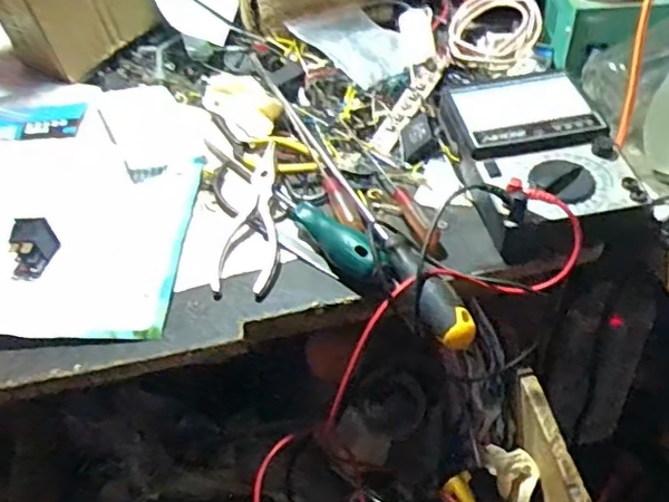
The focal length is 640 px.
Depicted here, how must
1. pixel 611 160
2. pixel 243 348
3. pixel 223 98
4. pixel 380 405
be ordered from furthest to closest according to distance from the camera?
pixel 223 98 > pixel 380 405 > pixel 611 160 > pixel 243 348

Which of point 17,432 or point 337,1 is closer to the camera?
point 17,432

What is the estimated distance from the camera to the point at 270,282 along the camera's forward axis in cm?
46.3

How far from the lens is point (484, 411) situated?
1.669ft

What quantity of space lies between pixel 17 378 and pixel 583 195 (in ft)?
1.316

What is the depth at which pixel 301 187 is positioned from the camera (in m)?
0.546

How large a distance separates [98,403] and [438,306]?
252 mm

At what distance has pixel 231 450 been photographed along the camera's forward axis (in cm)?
53.6

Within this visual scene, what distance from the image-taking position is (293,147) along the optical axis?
1.839 feet

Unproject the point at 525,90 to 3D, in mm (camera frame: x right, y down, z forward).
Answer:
(158, -133, 533)

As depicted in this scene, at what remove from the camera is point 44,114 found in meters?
0.625

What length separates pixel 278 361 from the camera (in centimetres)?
53.3

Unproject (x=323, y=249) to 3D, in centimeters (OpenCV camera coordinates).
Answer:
(-0.8, -0.1, 47.7)

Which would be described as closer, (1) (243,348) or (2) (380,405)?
(1) (243,348)

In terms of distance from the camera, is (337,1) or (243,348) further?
(337,1)

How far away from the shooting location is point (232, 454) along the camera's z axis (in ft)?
1.762

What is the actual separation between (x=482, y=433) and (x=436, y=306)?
0.477 ft

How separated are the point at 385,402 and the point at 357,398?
28 mm

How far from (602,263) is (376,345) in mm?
209

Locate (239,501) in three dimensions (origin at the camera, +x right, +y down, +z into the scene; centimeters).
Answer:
(-8.0, 21.1, 54.3)

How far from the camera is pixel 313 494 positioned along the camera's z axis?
526 mm

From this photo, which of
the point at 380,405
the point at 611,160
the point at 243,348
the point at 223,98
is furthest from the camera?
the point at 223,98

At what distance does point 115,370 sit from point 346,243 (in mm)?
177
